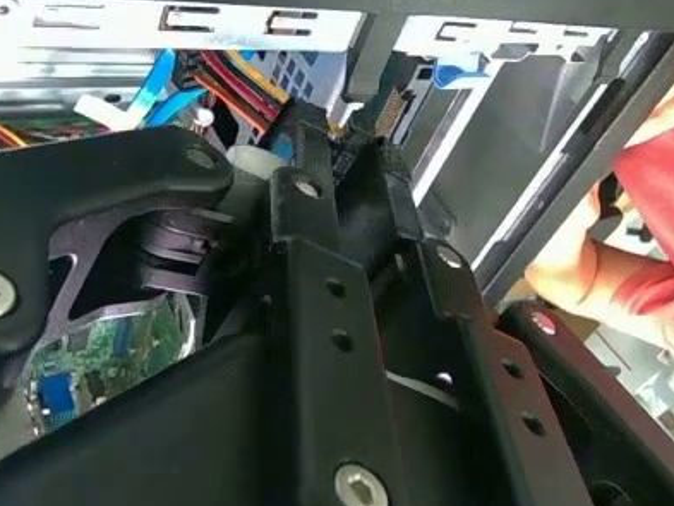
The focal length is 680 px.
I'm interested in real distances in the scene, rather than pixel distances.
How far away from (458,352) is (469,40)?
0.308 ft

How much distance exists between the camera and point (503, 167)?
0.28m

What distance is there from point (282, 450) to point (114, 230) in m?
0.05

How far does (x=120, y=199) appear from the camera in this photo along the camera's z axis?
96 millimetres

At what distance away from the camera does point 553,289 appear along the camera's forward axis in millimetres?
831

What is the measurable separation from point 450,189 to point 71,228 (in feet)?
0.80

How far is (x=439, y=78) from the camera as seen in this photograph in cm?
18.8

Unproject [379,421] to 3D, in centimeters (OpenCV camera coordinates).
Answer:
(0.5, 1.9, 7.8)

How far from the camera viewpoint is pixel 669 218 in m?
0.79

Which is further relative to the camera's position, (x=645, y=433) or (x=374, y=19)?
(x=374, y=19)

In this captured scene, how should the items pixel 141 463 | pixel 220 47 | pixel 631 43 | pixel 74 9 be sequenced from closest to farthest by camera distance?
pixel 141 463 → pixel 74 9 → pixel 220 47 → pixel 631 43

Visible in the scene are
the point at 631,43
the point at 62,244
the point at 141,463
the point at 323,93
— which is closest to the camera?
the point at 141,463

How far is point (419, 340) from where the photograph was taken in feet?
0.37

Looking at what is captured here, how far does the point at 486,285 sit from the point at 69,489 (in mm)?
238

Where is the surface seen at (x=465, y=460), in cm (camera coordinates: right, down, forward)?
(1.6, 2.6, 9.0)

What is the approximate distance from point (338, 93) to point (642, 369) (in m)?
2.60

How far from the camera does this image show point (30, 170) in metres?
0.09

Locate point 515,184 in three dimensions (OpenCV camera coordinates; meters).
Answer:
(0.066, -0.026, 0.257)

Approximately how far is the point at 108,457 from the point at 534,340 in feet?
0.26

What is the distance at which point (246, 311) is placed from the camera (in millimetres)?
103

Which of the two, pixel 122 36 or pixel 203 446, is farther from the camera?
pixel 122 36

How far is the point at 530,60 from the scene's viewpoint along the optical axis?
257 millimetres

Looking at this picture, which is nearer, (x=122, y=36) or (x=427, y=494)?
(x=427, y=494)
